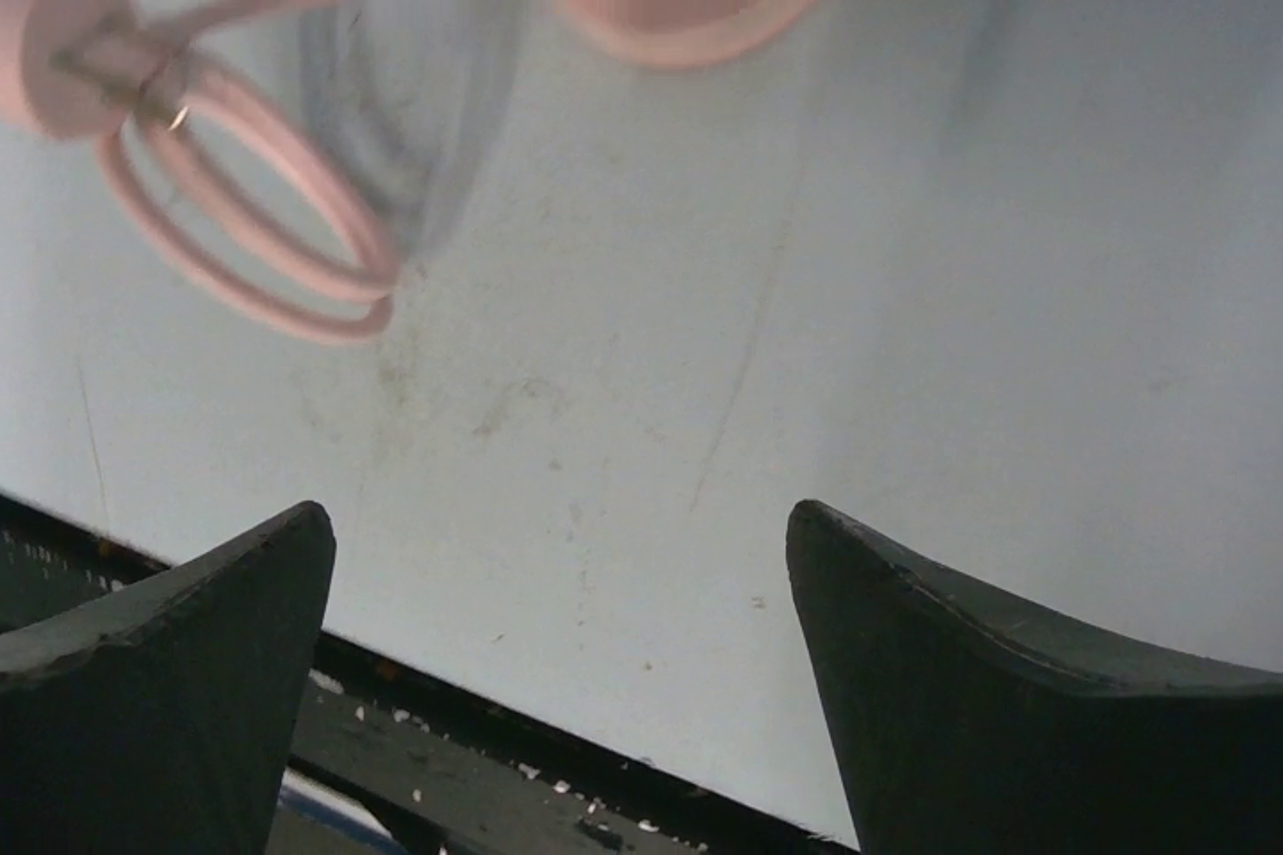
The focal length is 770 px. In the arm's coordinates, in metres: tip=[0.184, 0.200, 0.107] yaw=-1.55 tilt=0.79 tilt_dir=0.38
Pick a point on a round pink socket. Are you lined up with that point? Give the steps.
Round pink socket: at (63, 107)
Where the gripper would land if lowered straight down: (670, 434)
Error right in the image ~ -0.102 m
Error up in the image ~ 0.083 m
Image right, in the arm's axes = (cos(yaw), sin(yaw)) = (cos(-1.55), sin(-1.55)) = (0.021, -1.000)
Image up, in the arm's axes = (-sin(yaw), cos(yaw)) = (1.000, 0.021)
Move = error right * image right + error up * image up = -0.102 * (0.021, -1.000) + 0.083 * (1.000, 0.021) = (0.081, 0.104) m
Target = tip + move = (0.184, 0.200) + (0.081, 0.104) = (0.265, 0.304) m
Distance to move = sqrt(0.081**2 + 0.104**2) = 0.132 m
Lined up (within 0.02 m)? 0.132 >= 0.02, so no
